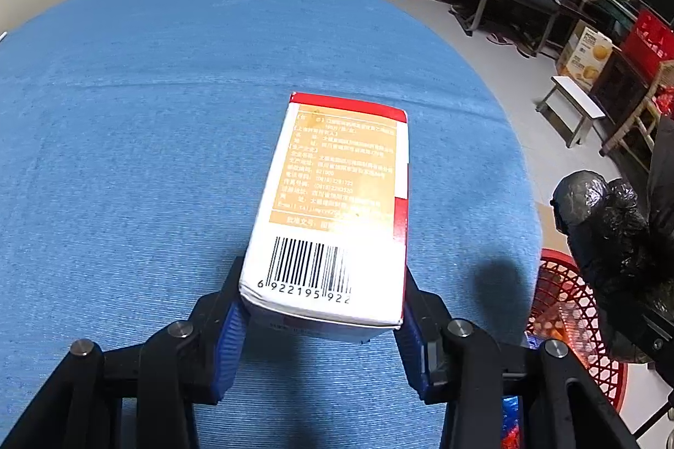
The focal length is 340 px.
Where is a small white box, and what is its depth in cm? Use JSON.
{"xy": [323, 268], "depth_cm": 8.9}
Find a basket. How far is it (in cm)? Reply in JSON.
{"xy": [559, 281], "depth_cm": 29.7}
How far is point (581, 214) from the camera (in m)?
0.13
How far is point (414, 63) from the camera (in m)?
0.38
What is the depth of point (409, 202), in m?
0.25
